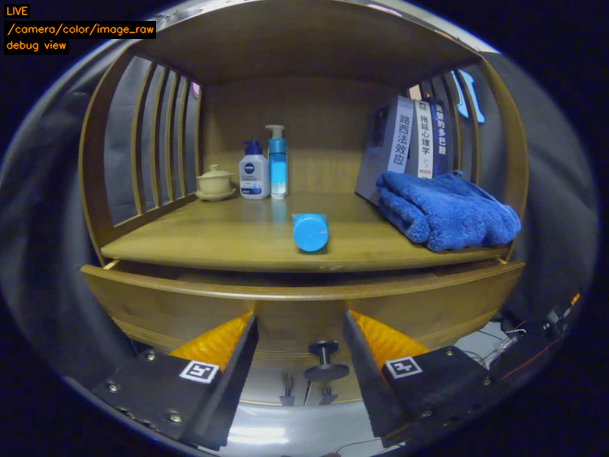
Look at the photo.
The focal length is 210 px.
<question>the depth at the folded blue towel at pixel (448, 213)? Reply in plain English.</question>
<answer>Close to 16.9 centimeters.</answer>
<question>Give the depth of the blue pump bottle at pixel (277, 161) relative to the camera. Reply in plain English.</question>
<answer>Maybe 41.1 centimeters.</answer>
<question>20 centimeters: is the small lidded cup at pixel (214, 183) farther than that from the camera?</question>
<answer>yes</answer>
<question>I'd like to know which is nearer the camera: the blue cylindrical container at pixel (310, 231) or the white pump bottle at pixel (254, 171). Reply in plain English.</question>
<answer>The blue cylindrical container is nearer.</answer>
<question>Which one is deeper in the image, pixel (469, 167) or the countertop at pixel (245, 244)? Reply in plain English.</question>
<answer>Pixel (469, 167) is farther.</answer>
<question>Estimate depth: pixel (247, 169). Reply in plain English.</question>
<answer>It's about 40.2 centimeters away.</answer>
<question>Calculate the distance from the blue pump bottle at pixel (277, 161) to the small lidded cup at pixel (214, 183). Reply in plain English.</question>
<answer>Around 14.0 centimeters.</answer>
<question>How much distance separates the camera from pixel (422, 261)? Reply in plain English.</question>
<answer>17.1 centimeters.</answer>
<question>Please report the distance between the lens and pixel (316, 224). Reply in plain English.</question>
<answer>Looks like 17.4 centimeters.</answer>
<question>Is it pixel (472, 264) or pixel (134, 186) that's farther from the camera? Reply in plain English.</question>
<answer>Pixel (134, 186) is the farther one.</answer>
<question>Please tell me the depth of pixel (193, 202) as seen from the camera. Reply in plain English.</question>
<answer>Estimated at 40.3 centimeters.</answer>
